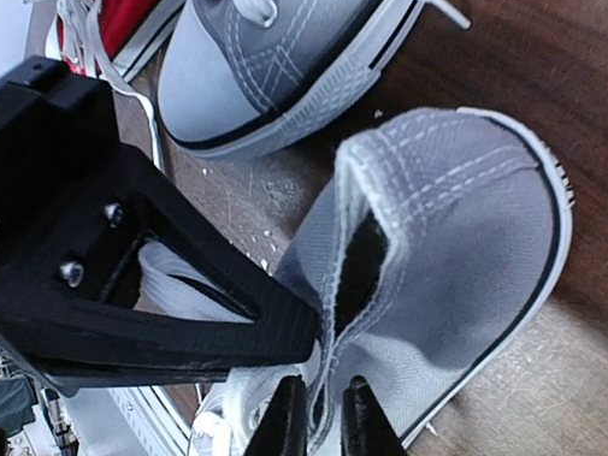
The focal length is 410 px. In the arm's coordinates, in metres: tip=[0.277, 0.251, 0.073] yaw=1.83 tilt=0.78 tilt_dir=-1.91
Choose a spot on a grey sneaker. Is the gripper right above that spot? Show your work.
Grey sneaker: at (299, 15)
Spot straight below the gripper: (350, 375)
Offset right in the picture ≈ -0.018 m
Offset up in the picture ≈ 0.101 m
Picture right, in the arm's axes = (cos(yaw), sin(yaw)) = (cos(1.83), sin(1.83)) = (-0.256, 0.967)
Picture up, in the arm's axes = (-sin(yaw), cos(yaw)) = (-0.967, -0.256)
Move = offset right * picture right + offset up * picture up = -0.018 * (-0.256, 0.967) + 0.101 * (-0.967, -0.256) = (-0.093, -0.043) m
Goal = tip + move = (0.277, 0.251) + (-0.093, -0.043) = (0.184, 0.208) m
Length of the move = sqrt((-0.093)^2 + (-0.043)^2) = 0.102 m
Lined up (within 0.02 m)? 0.102 >= 0.02, so no
